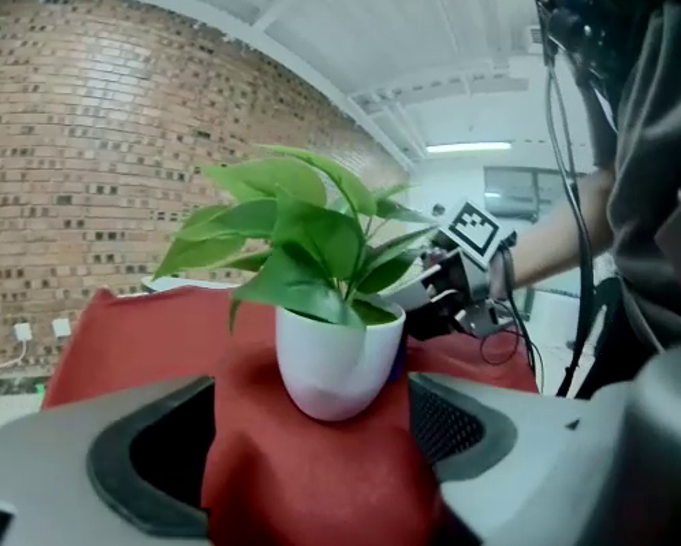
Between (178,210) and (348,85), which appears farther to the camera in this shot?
(348,85)

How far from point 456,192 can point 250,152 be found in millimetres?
4063

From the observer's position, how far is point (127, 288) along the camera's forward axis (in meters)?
0.897

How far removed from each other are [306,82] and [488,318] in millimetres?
2668

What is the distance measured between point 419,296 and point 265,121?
77.81 inches

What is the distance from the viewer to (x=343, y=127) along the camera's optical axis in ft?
7.768

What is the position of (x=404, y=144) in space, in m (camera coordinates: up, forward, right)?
(2.619, 3.834, 1.343)

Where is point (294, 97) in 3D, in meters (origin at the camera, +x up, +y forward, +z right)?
(1.762, 1.689, -0.419)

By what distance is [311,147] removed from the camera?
1966 mm

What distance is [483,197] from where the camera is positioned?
12.187 feet

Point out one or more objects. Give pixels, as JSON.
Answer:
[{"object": "white flower pot", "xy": [335, 363]}]

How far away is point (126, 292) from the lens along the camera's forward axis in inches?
35.04

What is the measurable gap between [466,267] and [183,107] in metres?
1.796

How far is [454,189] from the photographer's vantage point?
395.5 cm

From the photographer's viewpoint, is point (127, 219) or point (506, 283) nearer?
point (506, 283)

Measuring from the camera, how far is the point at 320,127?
2.037 m

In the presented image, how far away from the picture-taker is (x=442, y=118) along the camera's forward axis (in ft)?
9.317

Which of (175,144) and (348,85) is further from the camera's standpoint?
(348,85)
